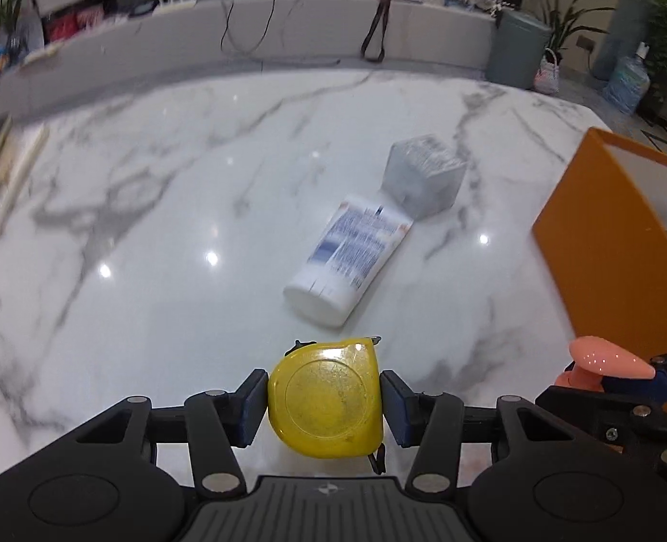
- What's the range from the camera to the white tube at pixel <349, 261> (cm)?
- 22.2 cm
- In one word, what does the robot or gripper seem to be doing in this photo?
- Grasping
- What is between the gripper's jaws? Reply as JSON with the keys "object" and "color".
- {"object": "tape measure", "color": "yellow"}
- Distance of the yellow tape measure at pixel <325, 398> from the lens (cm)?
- 13.3 cm
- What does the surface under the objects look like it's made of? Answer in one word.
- Marble
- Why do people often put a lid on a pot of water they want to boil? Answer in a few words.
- To heat it faster
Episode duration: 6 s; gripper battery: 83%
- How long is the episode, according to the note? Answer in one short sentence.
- The episode lasts 6 seconds.
